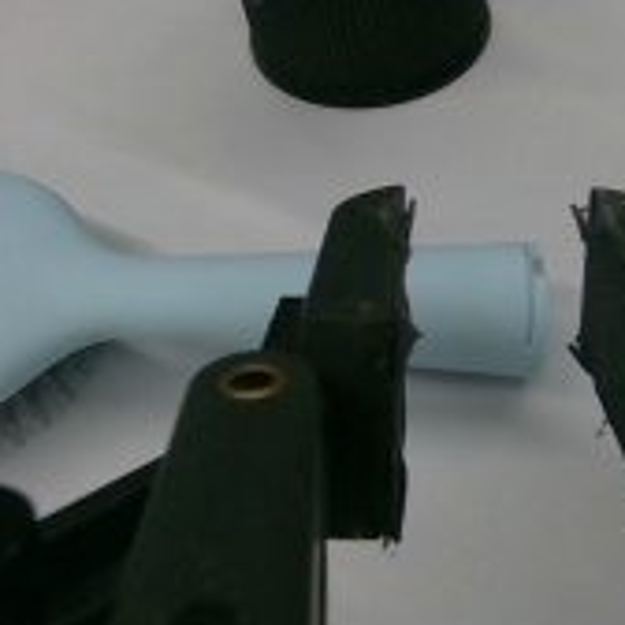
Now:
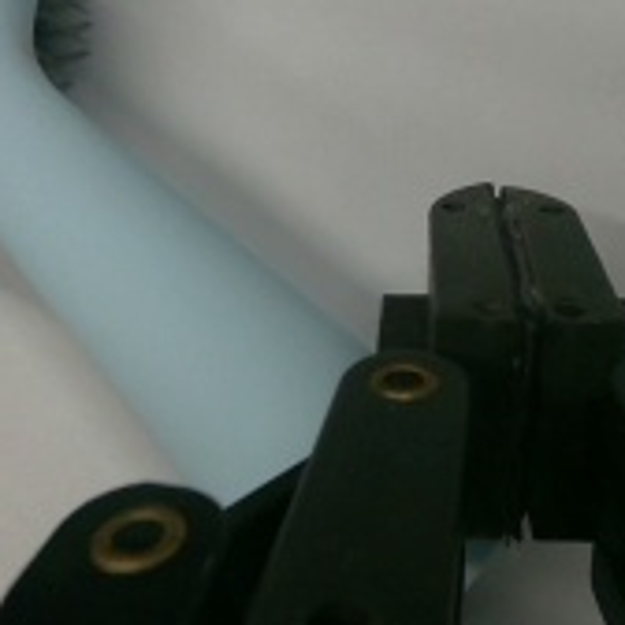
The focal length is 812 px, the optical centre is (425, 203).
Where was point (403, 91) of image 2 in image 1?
hidden
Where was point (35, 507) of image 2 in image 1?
out of view
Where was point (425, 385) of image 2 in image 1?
on the gripper
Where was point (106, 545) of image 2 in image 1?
on the gripper
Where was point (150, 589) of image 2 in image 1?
on the gripper
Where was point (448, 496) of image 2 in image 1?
on the gripper
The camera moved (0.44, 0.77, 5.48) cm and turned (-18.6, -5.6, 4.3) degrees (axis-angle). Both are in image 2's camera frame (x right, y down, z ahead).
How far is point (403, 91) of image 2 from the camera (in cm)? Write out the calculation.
Same point in image 1: hidden, so can't triangulate
Depth ≈ 13.8 cm
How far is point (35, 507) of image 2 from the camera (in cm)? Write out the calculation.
Same point in image 1: out of view, so can't triangulate
Depth ≈ 12.3 cm
